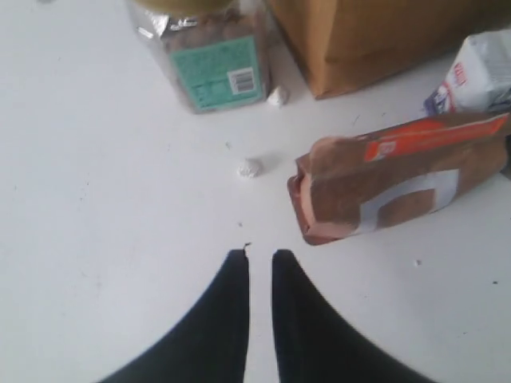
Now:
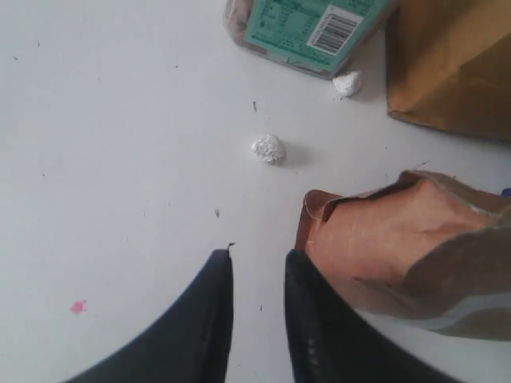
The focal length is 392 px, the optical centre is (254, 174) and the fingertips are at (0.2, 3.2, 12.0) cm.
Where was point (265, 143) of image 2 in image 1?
[244, 167]
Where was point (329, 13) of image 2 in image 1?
[231, 75]
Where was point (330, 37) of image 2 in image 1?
[243, 84]
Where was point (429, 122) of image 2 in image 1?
[344, 90]
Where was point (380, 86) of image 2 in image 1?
[302, 85]
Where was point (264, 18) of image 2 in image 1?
[200, 96]
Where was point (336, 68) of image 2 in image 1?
[263, 93]
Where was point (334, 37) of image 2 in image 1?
[245, 82]
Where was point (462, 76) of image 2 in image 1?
[331, 63]
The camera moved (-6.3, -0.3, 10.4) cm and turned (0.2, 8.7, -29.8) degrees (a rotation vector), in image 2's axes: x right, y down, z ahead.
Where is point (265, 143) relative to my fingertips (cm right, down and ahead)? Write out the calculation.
In image 1: (244, 167)
Lens distortion: small
Corrected for the turn = (244, 167) rotated by (-0.2, -8.7, 29.8) degrees = (191, 149)
Shift in x = 191 - 265 = -74 px
Pixels from centre = 191 - 254 = -63 px
Depth = (focal length · move right - pixels from centre · move ahead) / shift = (392 · (-6.3) - (-63) · 10.4) / (-74) = (-2469.6 - (-655.2)) / (-74) = -1814.4 / (-74) = 24.5 cm
Right of the camera = (x - centre x) · depth / focal length = (265 - 254) · 24.5 / 392 = 0.7 cm
Down from the camera = (y - centre y) · depth / focal length = (143 - 174) · 24.5 / 392 = -1.9 cm
Offset = (right, down, depth) - fingertips = (0.7, -1.9, 24.5) - (0.2, 3.2, 12.0) = (0.5, -5.1, 12.5) cm
Between the fingers? no
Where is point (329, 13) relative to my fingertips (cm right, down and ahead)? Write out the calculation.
In image 1: (231, 75)
Lens distortion: small
Corrected for the turn = (231, 75) rotated by (-0.2, -8.7, 29.8) degrees = (226, 62)
Shift in x = 226 - 329 = -103 px
Pixels from centre = 226 - 254 = -28 px
Depth = (focal length · move right - pixels from centre · move ahead) / shift = (392 · (-6.3) - (-28) · 10.4) / (-103) = (-2469.6 - (-291.2)) / (-103) = -2178.4 / (-103) = 21.1 cm
Right of the camera = (x - centre x) · depth / focal length = (329 - 254) · 21.1 / 392 = 4.0 cm
Down from the camera = (y - centre y) · depth / focal length = (13 - 174) · 21.1 / 392 = -8.7 cm
Offset = (right, down, depth) - fingertips = (4.0, -8.7, 21.1) - (0.2, 3.2, 12.0) = (3.8, -11.9, 9.1) cm
Between the fingers? no
